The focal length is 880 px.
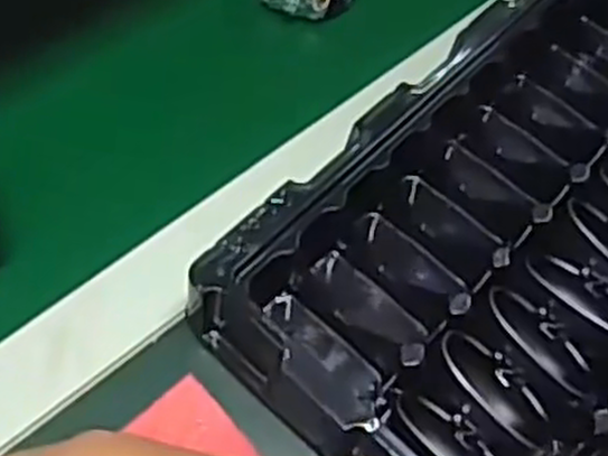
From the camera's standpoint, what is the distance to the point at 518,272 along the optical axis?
1.264ft

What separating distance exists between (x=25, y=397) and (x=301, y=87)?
40.7 centimetres

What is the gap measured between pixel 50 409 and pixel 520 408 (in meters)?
0.197

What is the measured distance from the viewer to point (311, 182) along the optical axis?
1.291ft

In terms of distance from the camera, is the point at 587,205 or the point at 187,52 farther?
the point at 187,52

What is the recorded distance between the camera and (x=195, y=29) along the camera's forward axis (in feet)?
2.204

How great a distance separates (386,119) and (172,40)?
0.967 ft

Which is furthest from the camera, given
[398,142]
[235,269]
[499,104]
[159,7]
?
[159,7]

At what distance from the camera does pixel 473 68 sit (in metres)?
0.435

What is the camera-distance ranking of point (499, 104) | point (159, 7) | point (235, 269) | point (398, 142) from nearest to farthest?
point (235, 269)
point (398, 142)
point (499, 104)
point (159, 7)

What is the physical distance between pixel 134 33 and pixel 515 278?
368mm

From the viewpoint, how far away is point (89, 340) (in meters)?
0.391

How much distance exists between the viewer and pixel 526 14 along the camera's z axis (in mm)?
452

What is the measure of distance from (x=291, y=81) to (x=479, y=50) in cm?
29.4

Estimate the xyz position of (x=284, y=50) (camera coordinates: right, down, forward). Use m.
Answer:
(-0.016, -0.145, 0.712)

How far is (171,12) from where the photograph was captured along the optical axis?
66.4 cm

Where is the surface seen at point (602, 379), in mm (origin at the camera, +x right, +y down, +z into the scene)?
(128, 64, 382)

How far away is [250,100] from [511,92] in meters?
0.277

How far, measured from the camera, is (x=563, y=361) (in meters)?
0.387

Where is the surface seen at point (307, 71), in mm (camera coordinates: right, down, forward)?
(3, -130, 722)

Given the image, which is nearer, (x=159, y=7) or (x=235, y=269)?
(x=235, y=269)

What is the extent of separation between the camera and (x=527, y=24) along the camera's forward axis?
452mm

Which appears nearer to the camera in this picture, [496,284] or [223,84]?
[496,284]
